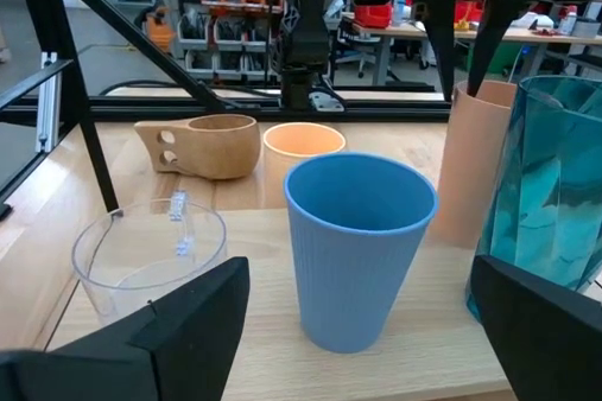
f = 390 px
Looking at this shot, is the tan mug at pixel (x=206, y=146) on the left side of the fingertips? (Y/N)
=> Y
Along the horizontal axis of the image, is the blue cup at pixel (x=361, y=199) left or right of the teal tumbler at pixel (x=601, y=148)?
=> Left
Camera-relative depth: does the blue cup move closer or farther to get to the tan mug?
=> Farther
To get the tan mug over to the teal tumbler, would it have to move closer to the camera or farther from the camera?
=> Closer
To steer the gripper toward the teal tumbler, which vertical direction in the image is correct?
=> Up
